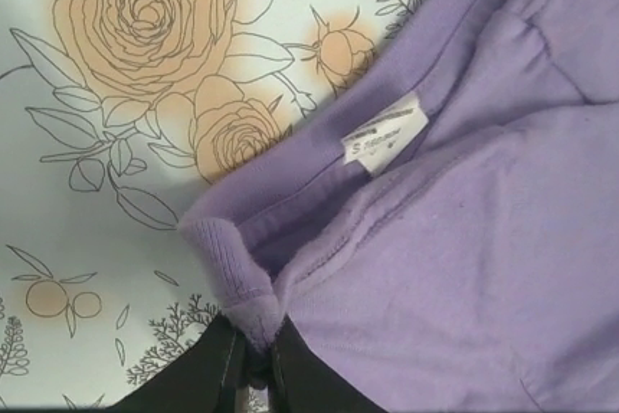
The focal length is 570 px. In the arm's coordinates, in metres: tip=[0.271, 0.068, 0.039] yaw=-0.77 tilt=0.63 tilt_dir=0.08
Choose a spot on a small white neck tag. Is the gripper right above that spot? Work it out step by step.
Small white neck tag: pixel (374, 146)
Going straight down, the gripper lands at: (216, 271)
Gap right in the image ≈ 0.049 m
Gap up in the image ≈ 0.036 m
Image right, in the arm's axes = (cos(yaw), sin(yaw)) = (cos(-0.77), sin(-0.77)) = (0.718, -0.696)
Image up, in the arm's axes = (-sin(yaw), cos(yaw)) = (0.696, 0.718)
Move = gap right × image right + gap up × image up = 0.049 × (0.718, -0.696) + 0.036 × (0.696, 0.718) = (0.060, -0.008) m
Target = tip + move = (0.271, 0.068) + (0.060, -0.008) = (0.331, 0.060) m
Distance to move = √(0.060² + (-0.008)²) = 0.061 m
Lined up (within 0.02 m)? 0.061 ≥ 0.02, so no
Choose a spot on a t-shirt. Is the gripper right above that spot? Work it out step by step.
T-shirt: pixel (527, 258)
Going straight down, the gripper lands at: (216, 271)
Gap right in the image ≈ 0.125 m
Gap up in the image ≈ -0.015 m (as if seen from straight overhead; perspective puts the point's pixel above the landing spot)
Image right, in the arm's axes = (cos(yaw), sin(yaw)) = (cos(-0.77), sin(-0.77)) = (0.718, -0.696)
Image up, in the arm's axes = (-sin(yaw), cos(yaw)) = (0.696, 0.718)
Move = gap right × image right + gap up × image up = 0.125 × (0.718, -0.696) + (-0.015) × (0.696, 0.718) = (0.079, -0.098) m
Target = tip + move = (0.271, 0.068) + (0.079, -0.098) = (0.350, -0.030) m
Distance to move = √(0.079² + (-0.098)²) = 0.126 m
Lined up (within 0.02 m)? 0.126 ≥ 0.02, so no
